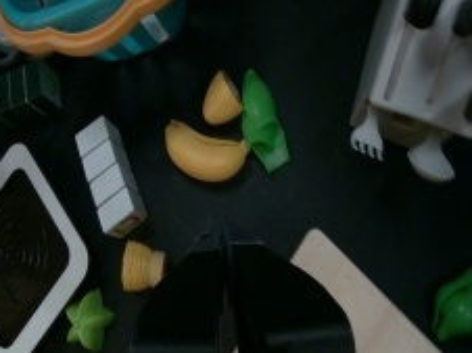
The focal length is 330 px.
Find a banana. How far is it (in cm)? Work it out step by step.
Pixel: (203, 157)
Edges: (165, 143), (241, 166)
Size in pixels = sqrt((241 - 165)^2 + (166 - 143)^2) = 79 px
True size: about 8.0 cm
Distance = focal length * true size / size in pixels = 330 * 8.0 / 79 = 33.4 cm
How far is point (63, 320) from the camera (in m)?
0.362
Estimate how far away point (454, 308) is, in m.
0.261
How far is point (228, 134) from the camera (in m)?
0.346
